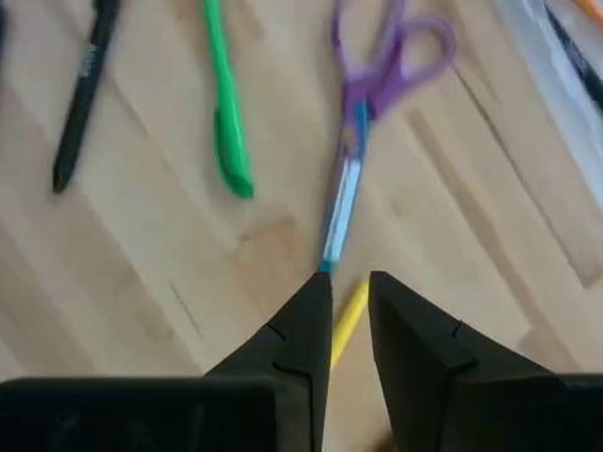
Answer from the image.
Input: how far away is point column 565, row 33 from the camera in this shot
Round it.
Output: 0.25 m.
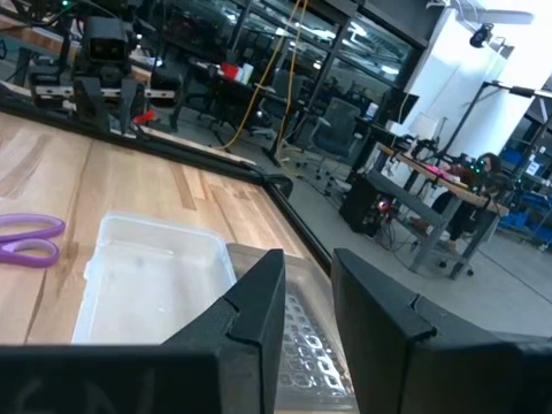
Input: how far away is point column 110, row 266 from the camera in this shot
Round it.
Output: 0.34 m.
